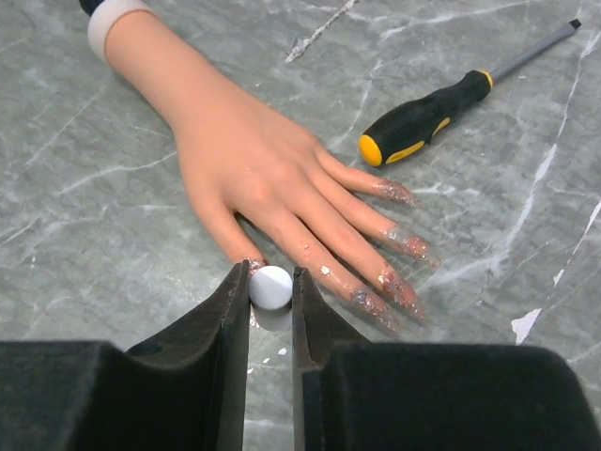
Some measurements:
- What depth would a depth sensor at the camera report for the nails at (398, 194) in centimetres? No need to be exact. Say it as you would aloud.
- twenty-four centimetres
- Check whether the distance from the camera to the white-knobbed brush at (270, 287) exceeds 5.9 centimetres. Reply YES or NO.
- YES
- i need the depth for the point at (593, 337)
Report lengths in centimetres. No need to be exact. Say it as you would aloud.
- twenty-three centimetres
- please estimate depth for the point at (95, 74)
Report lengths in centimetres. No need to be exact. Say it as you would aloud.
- twenty-nine centimetres
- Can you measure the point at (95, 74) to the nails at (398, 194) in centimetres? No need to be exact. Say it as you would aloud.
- twenty-three centimetres
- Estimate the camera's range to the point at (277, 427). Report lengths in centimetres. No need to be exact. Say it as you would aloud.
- twenty-two centimetres
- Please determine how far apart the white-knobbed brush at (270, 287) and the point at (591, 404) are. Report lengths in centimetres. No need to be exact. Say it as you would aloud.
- twenty centimetres
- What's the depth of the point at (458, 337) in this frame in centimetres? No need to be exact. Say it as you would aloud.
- twenty-three centimetres
